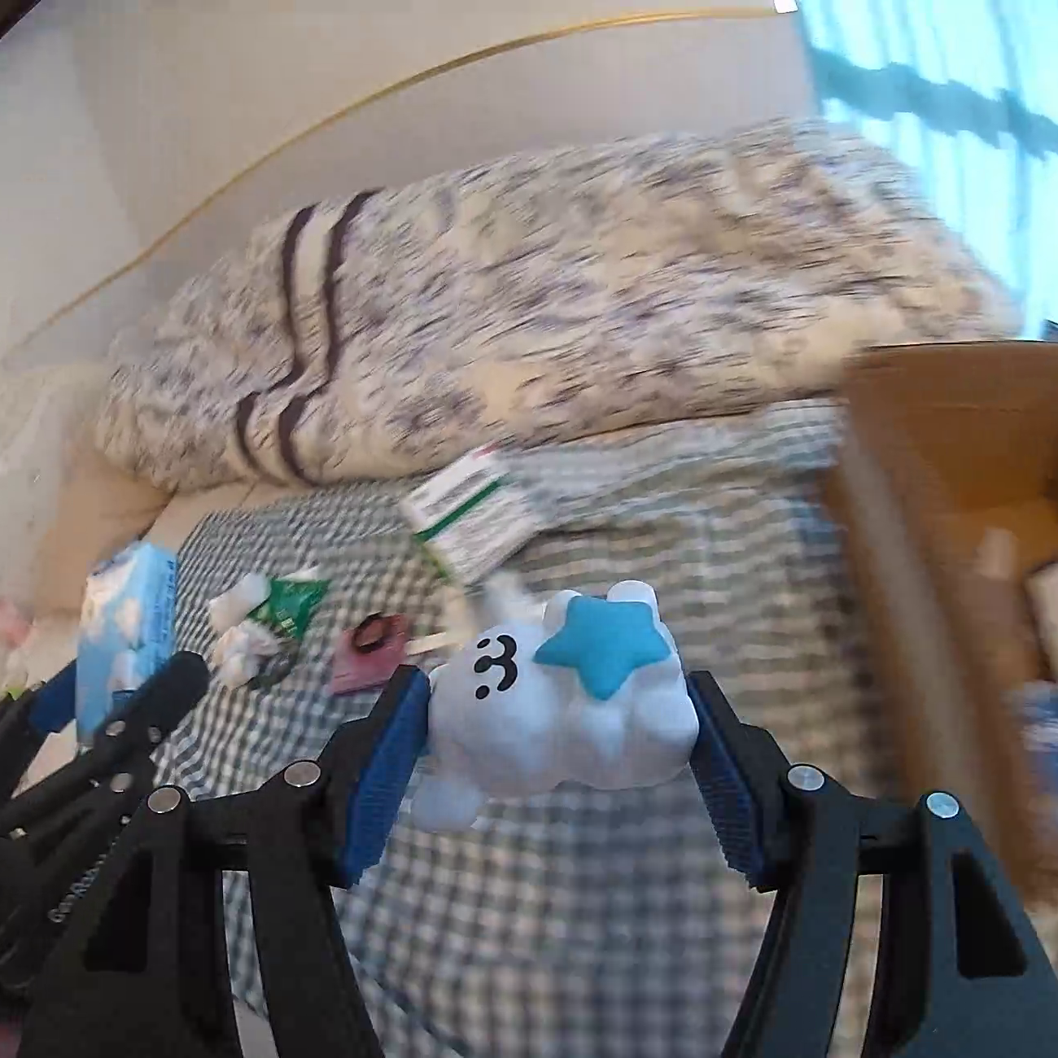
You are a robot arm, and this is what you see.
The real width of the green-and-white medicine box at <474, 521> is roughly 3 inches.
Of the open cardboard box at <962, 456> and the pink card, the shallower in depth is the open cardboard box.
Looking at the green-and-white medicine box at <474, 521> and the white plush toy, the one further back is the green-and-white medicine box.
